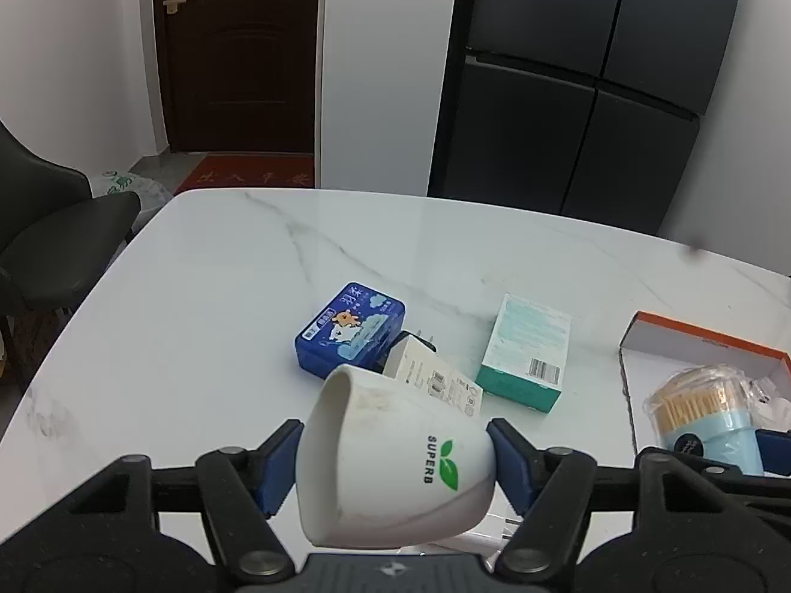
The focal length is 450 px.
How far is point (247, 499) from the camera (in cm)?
8.0
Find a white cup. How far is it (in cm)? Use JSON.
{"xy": [393, 468], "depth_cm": 11.1}
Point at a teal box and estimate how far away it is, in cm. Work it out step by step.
Pixel: (526, 354)
Edge pixels: (490, 340), (565, 366)
Span in the image = √((565 - 490)² + (366 - 340)²) = 79 px
Physical span ≈ 6.8 cm
Depth = focal length × physical span / span in the image = 450 × 6.8 / 79 = 38.7 cm
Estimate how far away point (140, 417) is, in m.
0.313
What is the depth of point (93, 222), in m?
0.959
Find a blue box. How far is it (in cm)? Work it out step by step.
Pixel: (356, 327)
Edge pixels: (313, 373), (388, 296)
Span in the image = √((388 - 313)² + (373 - 296)²) = 107 px
Physical span ≈ 9.4 cm
Depth = focal length × physical span / span in the image = 450 × 9.4 / 107 = 39.5 cm
